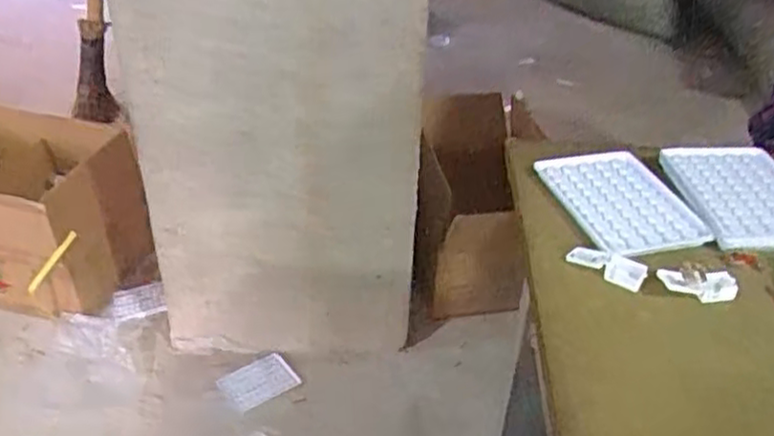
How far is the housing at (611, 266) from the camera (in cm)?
52.3
